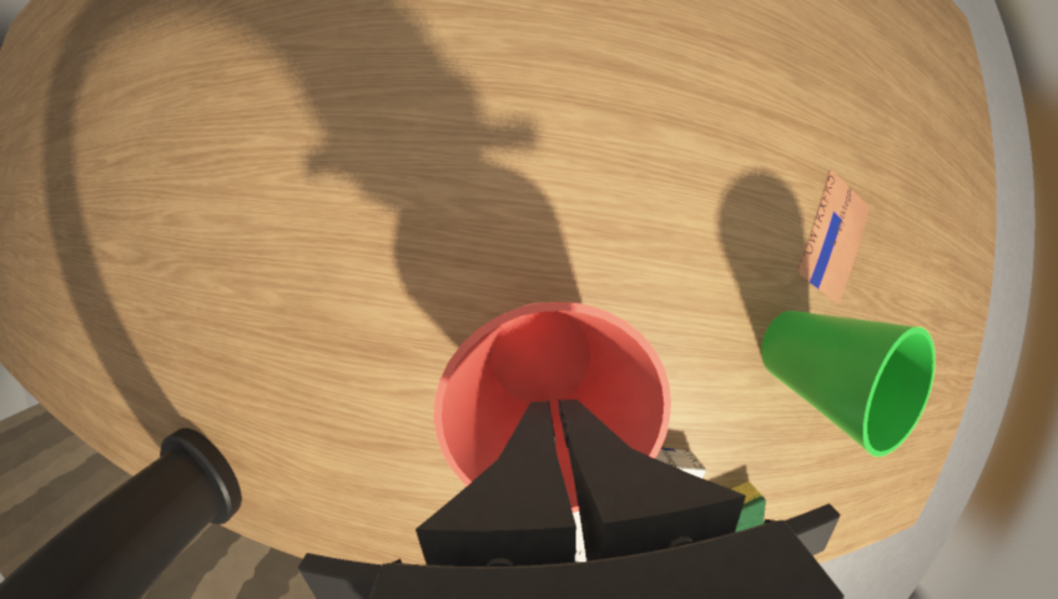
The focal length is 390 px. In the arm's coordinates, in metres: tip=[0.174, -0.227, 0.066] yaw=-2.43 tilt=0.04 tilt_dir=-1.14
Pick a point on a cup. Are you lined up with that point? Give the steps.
Cup: at (550, 373)
Spot straight below the gripper: (542, 357)
Gap right in the picture ≈ 0.004 m
Gap up in the picture ≈ -0.010 m
Picture right, in the arm's axes = (cos(yaw), sin(yaw)) = (cos(-2.43), sin(-2.43)) = (-0.757, -0.653)
Picture up, in the arm's axes = (-sin(yaw), cos(yaw)) = (0.653, -0.757)
Move = gap right * picture right + gap up * picture up = 0.004 * (-0.757, -0.653) + (-0.010) * (0.653, -0.757) = (-0.010, 0.005) m
New position = tip + move = (0.174, -0.227) + (-0.010, 0.005) = (0.164, -0.222) m
Length of the move = sqrt((-0.010)^2 + 0.005^2) = 0.011 m
Lined up (within 0.02 m)? 0.011 < 0.02, so yes
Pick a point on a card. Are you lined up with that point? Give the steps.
Card: at (834, 238)
Spot straight below the gripper: (542, 357)
Gap right in the picture ≈ 0.220 m
Gap up in the picture ≈ 0.064 m
Picture right, in the arm's axes = (cos(yaw), sin(yaw)) = (cos(-2.43), sin(-2.43)) = (-0.757, -0.653)
Picture up, in the arm's axes = (-sin(yaw), cos(yaw)) = (0.653, -0.757)
Move = gap right * picture right + gap up * picture up = 0.220 * (-0.757, -0.653) + 0.064 * (0.653, -0.757) = (-0.125, -0.192) m
New position = tip + move = (0.174, -0.227) + (-0.125, -0.192) = (0.049, -0.419) m
Length of the move = sqrt((-0.125)^2 + (-0.192)^2) = 0.229 m
Lined up (within 0.02 m)? 0.229 >= 0.02, so no
